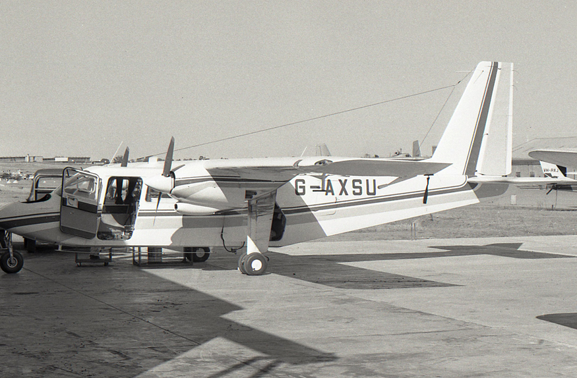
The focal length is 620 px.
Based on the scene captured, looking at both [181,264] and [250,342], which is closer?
[250,342]

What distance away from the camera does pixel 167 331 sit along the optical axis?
27.6 ft

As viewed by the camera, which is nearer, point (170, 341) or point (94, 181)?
point (170, 341)

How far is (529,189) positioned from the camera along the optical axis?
246 feet

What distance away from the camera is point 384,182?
625 inches

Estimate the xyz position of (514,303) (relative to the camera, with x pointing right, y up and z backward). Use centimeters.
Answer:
(392, -199, -1081)

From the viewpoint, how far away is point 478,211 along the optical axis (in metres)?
37.6

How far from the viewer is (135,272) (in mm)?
14403

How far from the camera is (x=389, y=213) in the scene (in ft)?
51.8

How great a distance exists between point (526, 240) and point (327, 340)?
628 inches

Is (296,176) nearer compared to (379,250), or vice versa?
(296,176)

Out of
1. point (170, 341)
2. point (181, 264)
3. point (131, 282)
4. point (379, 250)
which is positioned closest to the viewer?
point (170, 341)

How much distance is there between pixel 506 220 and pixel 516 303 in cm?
2146

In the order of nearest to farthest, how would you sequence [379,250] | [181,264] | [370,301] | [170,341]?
1. [170,341]
2. [370,301]
3. [181,264]
4. [379,250]

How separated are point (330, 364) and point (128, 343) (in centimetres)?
260

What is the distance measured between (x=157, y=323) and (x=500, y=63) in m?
11.6

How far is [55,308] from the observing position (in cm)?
998

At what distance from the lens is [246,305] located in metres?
10.5

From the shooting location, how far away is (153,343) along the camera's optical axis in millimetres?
7732

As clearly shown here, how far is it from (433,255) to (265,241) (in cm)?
596

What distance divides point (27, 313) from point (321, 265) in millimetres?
8208

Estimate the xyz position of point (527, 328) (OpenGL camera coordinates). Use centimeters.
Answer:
(339, -197, -882)

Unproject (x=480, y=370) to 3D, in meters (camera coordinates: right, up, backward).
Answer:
(2.04, -1.93, -6.61)
